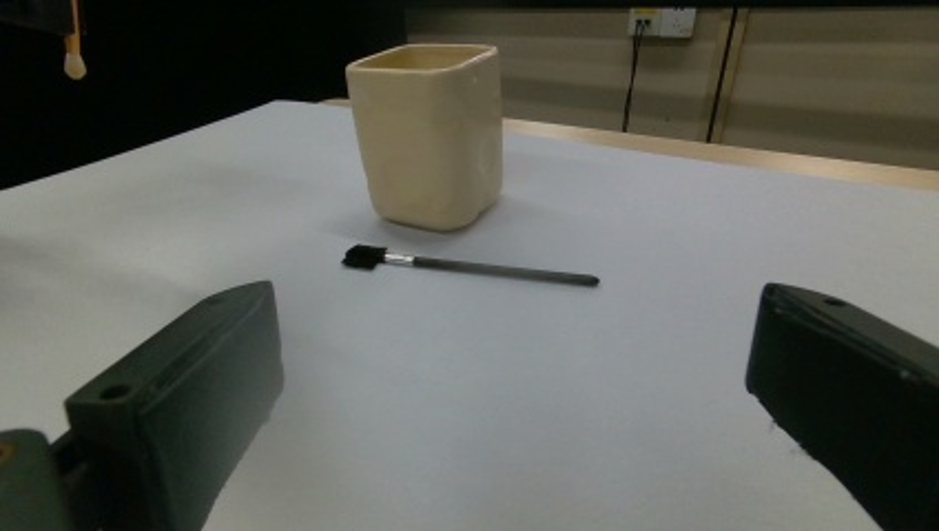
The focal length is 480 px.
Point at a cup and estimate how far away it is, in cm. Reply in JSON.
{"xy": [426, 94], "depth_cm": 27.9}
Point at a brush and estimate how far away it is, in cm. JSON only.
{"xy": [364, 257], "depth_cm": 31.6}
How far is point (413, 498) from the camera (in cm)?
17.8
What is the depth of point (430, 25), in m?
1.633
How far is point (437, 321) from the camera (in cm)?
26.1
